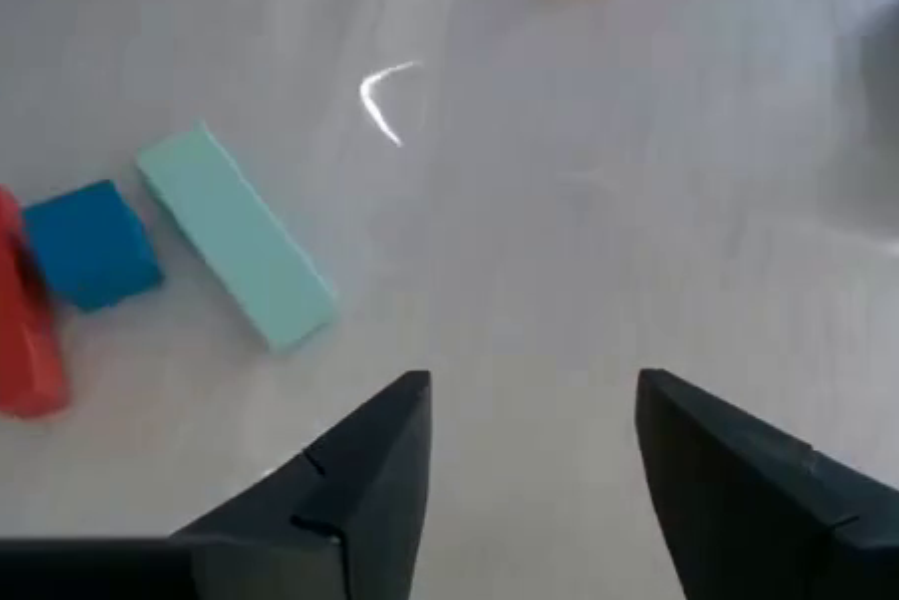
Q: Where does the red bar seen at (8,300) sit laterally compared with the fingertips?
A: 161 mm left, approximately.
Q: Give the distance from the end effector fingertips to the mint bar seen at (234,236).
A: Around 166 mm to the mint bar seen at (234,236).
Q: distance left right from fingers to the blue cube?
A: It comes to 139 mm left.
